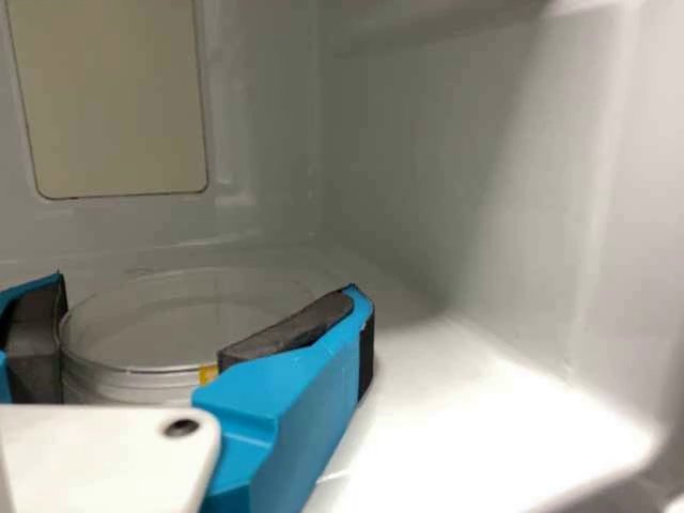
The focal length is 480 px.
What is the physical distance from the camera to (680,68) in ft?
0.404
